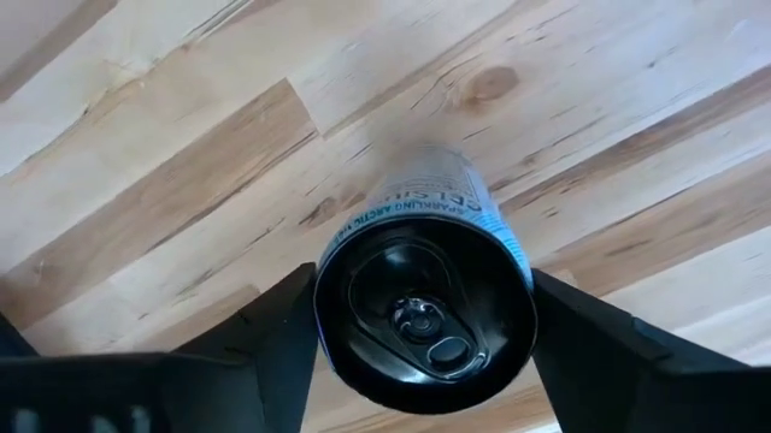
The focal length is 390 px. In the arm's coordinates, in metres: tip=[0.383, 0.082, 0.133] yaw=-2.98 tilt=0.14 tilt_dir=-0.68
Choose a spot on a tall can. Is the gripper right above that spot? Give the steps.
Tall can: at (427, 320)
Where the gripper would land: (431, 282)
Offset right in the picture ≈ 0.000 m
Offset up in the picture ≈ -0.002 m
Picture right, in the arm's axes = (cos(yaw), sin(yaw)) = (cos(-2.98), sin(-2.98)) = (-0.987, -0.161)
Picture up, in the arm's axes = (-sin(yaw), cos(yaw)) = (0.161, -0.987)
Move = offset right × picture right + offset up × picture up = 0.000 × (-0.987, -0.161) + (-0.002) × (0.161, -0.987) = (0.000, 0.002) m
Goal = tip + move = (0.383, 0.082) + (0.000, 0.002) = (0.383, 0.084) m
Length of the move = √(0.000² + 0.002²) = 0.002 m
Lined up (within 0.02 m)? 0.002 < 0.02, so yes
